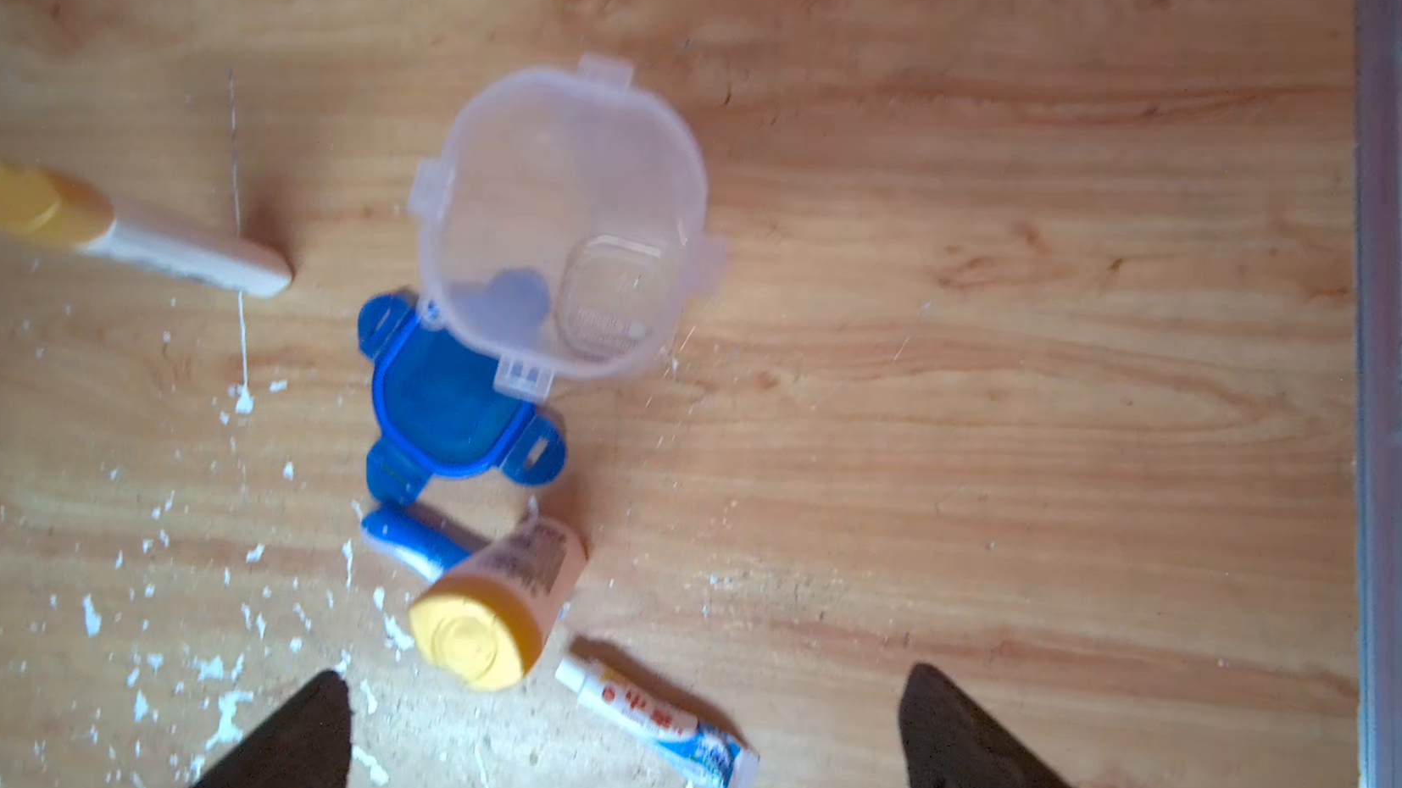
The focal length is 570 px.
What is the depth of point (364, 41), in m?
0.314
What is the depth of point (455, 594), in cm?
17.6
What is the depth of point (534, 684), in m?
0.287
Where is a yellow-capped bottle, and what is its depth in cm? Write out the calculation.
Pixel: (484, 618)
Opposite edges: (467, 558), (544, 645)
Span in the image = √((544 − 467)² + (645 − 558)²) = 116 px
Physical span ≈ 3.7 cm
Distance from the camera = focal length × physical span / span in the image = 570 × 3.7 / 116 = 18.2 cm
